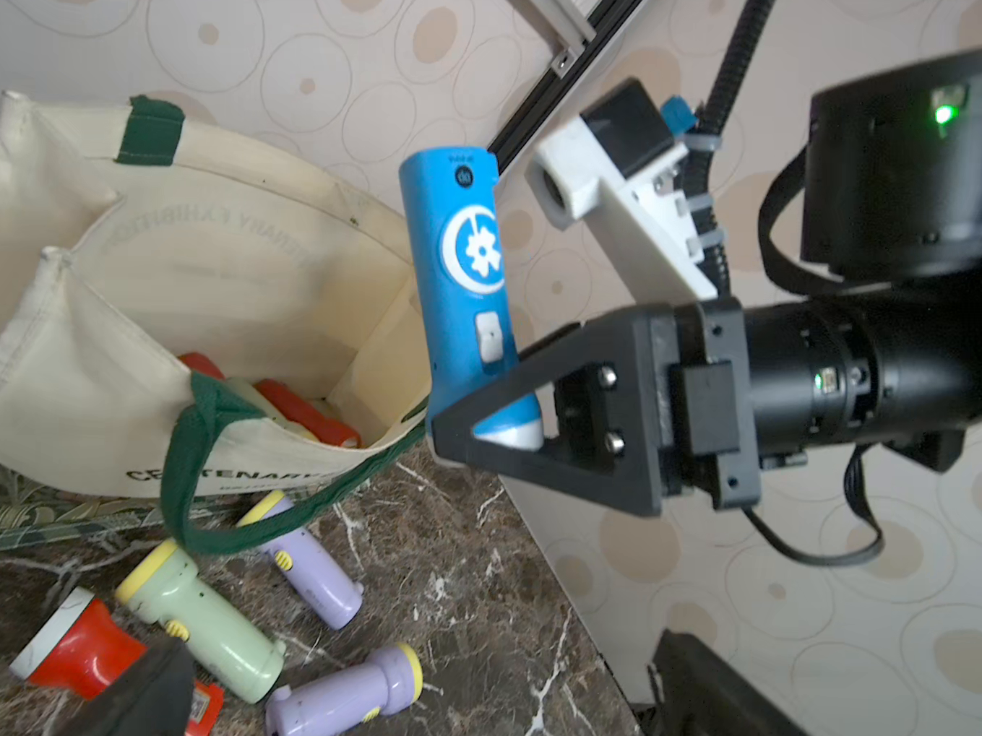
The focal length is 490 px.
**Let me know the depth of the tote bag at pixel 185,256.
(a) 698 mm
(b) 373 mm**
b

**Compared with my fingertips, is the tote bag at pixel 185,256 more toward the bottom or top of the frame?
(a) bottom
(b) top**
b

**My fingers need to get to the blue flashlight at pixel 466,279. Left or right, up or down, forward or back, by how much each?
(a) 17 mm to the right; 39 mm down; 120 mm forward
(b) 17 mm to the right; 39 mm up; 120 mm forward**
b

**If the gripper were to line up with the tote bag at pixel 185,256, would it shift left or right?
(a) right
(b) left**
b

